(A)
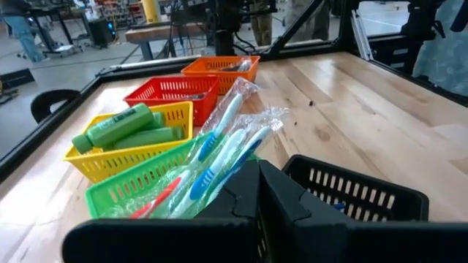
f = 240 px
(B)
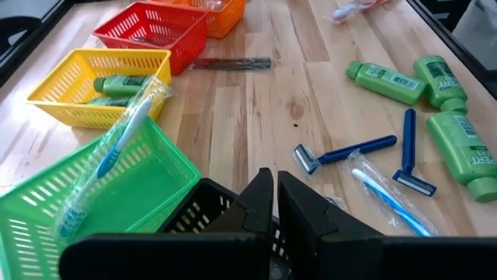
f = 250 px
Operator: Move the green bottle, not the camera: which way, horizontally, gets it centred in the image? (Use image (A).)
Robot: right
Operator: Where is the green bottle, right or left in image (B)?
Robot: right
